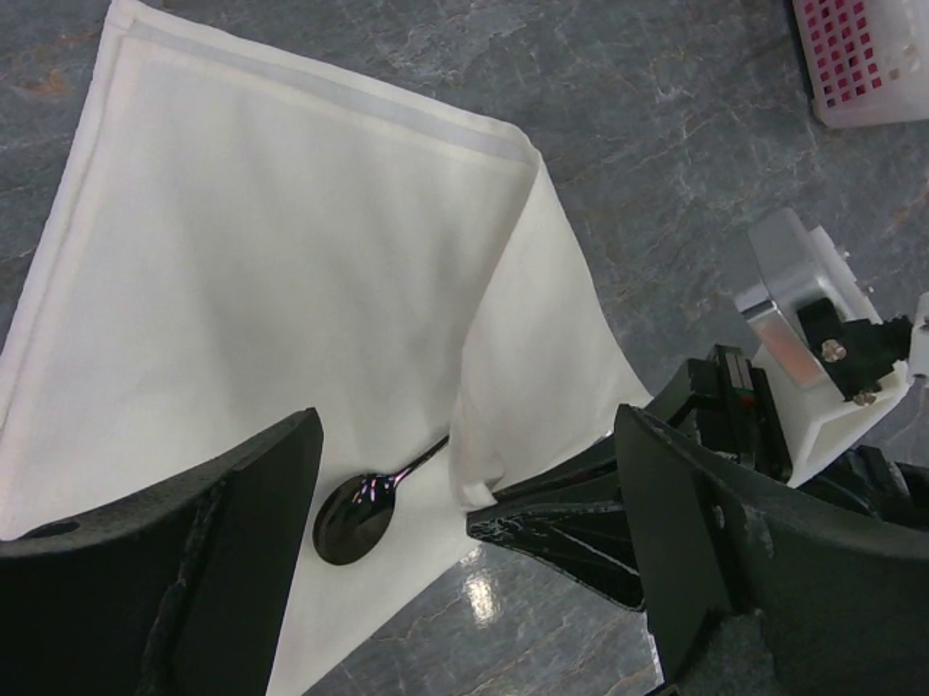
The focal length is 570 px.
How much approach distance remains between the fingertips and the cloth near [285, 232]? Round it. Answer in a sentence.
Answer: It's 6in.
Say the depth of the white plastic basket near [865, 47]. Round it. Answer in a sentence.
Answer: That's 16in.
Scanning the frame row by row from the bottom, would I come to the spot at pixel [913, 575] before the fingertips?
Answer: Yep.
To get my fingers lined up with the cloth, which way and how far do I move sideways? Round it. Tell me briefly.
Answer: About 4in left.
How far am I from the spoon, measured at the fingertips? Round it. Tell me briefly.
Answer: About 7in.
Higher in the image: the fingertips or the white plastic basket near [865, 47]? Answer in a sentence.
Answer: The white plastic basket near [865, 47] is higher in the image.
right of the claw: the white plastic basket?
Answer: Yep
